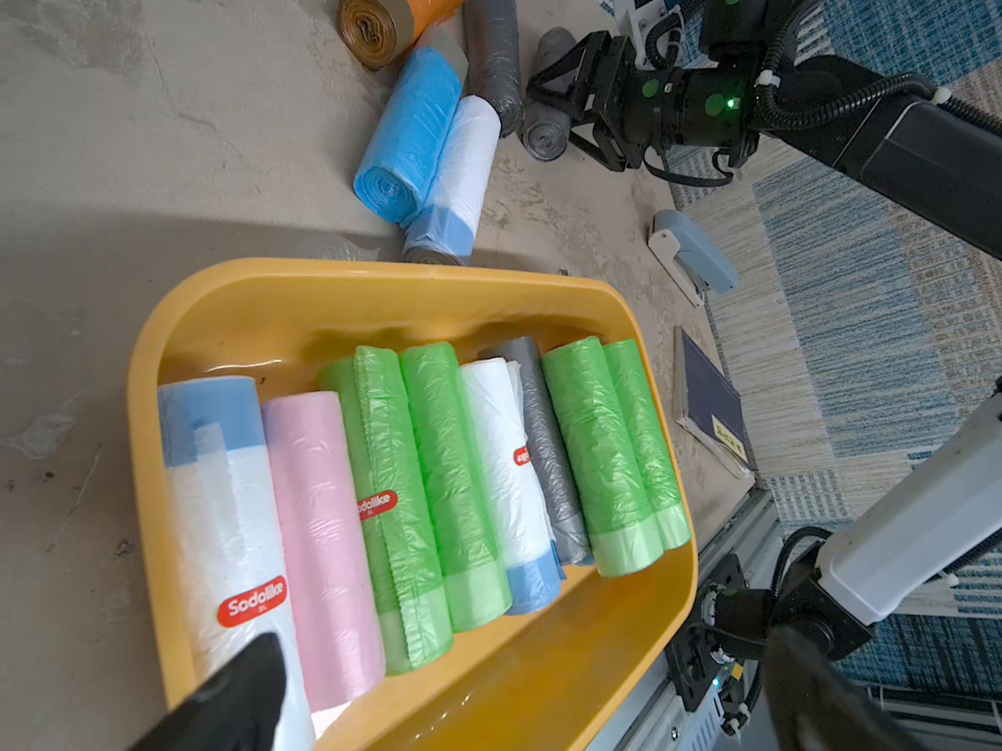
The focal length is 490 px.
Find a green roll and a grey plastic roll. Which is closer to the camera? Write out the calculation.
Green roll: pixel (475, 575), depth ≈ 26.8 cm
Grey plastic roll: pixel (544, 432), depth ≈ 33.8 cm
Comparison: 26.8 < 33.8
Answer: green roll
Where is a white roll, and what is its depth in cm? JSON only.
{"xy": [232, 569], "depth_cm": 18.6}
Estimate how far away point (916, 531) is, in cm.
37.3
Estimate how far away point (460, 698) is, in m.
0.290
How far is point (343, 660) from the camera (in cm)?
21.4
